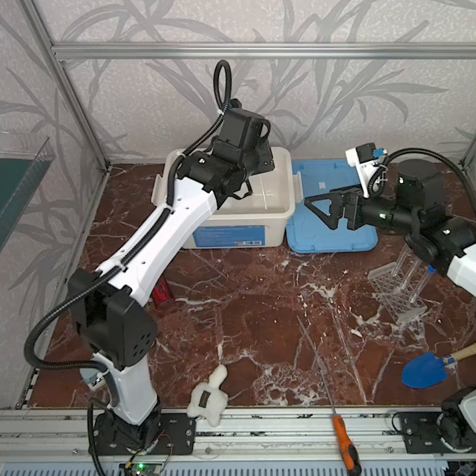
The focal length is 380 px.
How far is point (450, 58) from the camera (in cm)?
102.3
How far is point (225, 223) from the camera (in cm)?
92.7
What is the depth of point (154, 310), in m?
0.906
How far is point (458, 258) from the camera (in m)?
0.531
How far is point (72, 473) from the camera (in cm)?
71.6
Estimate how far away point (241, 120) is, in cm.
58.8
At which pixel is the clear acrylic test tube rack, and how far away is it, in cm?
(401, 286), 93.8 cm
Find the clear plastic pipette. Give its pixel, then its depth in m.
(321, 363), 0.840 m
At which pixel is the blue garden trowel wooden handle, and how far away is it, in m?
(425, 370), 0.841 m
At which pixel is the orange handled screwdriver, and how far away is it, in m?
(350, 456), 0.706 m
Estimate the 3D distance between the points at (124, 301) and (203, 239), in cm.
52.9
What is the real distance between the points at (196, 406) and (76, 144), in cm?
80.4
